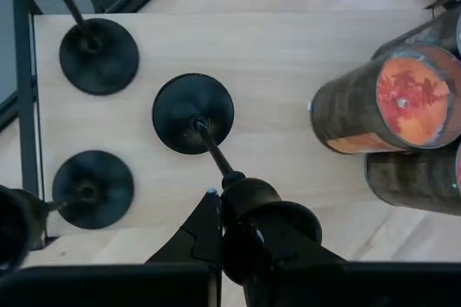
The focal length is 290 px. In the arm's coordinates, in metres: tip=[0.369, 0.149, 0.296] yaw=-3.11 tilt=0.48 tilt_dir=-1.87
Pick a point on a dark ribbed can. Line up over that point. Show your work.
Dark ribbed can: pixel (393, 107)
Where the gripper would land: (179, 189)
Gap right in the picture ≈ 0.150 m
Gap up in the picture ≈ 0.061 m
Picture right, in the arm's axes = (cos(yaw), sin(yaw)) = (cos(-3.11), sin(-3.11)) = (-1.000, -0.032)
Picture up, in the arm's axes = (-sin(yaw), cos(yaw)) = (0.032, -1.000)
Move = gap right × picture right + gap up × picture up = 0.150 × (-1.000, -0.032) + 0.061 × (0.032, -1.000) = (-0.148, -0.066) m
New position = tip + move = (0.369, 0.149) + (-0.148, -0.066) = (0.221, 0.083) m
Distance to move = √((-0.148)² + (-0.066)²) = 0.162 m
Already lined up (within 0.02 m)? 0.162 ≥ 0.02, so no
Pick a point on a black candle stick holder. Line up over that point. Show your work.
Black candle stick holder: pixel (98, 53)
Where the gripper would land: (179, 189)
Gap right in the picture ≈ -0.071 m
Gap up in the picture ≈ 0.117 m
Picture right, in the arm's axes = (cos(yaw), sin(yaw)) = (cos(-3.11), sin(-3.11)) = (-1.000, -0.032)
Picture up, in the arm's axes = (-sin(yaw), cos(yaw)) = (0.032, -1.000)
Move = gap right × picture right + gap up × picture up = -0.071 × (-1.000, -0.032) + 0.117 × (0.032, -1.000) = (0.075, -0.115) m
New position = tip + move = (0.369, 0.149) + (0.075, -0.115) = (0.444, 0.034) m
Distance to move = √(0.075² + (-0.115)²) = 0.137 m
Already lined up (within 0.02 m)? 0.137 ≥ 0.02, so no
